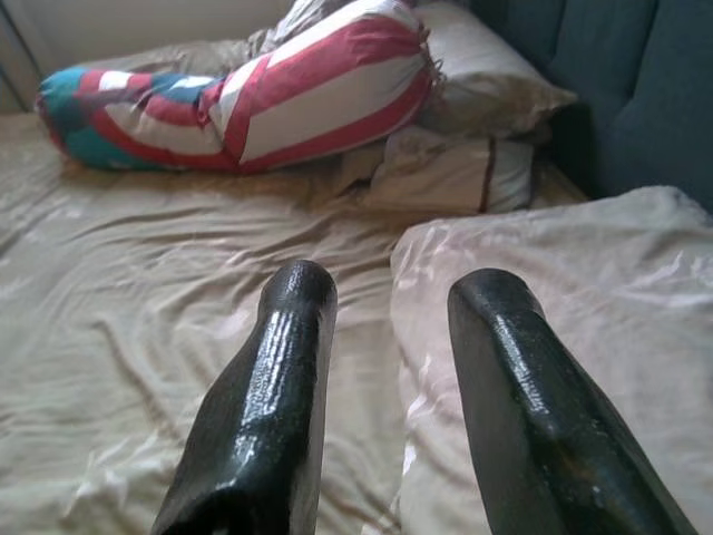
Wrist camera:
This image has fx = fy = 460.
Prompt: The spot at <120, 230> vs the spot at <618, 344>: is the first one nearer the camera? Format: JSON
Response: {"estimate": false}

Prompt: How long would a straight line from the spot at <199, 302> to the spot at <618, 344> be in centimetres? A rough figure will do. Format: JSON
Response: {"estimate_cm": 54}

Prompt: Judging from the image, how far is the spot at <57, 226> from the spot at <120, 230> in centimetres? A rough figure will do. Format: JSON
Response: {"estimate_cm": 13}

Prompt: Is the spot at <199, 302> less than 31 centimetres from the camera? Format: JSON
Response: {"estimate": false}

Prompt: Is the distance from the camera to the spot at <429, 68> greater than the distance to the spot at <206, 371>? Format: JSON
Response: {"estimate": true}

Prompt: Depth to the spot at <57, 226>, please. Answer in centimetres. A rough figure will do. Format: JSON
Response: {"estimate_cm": 84}

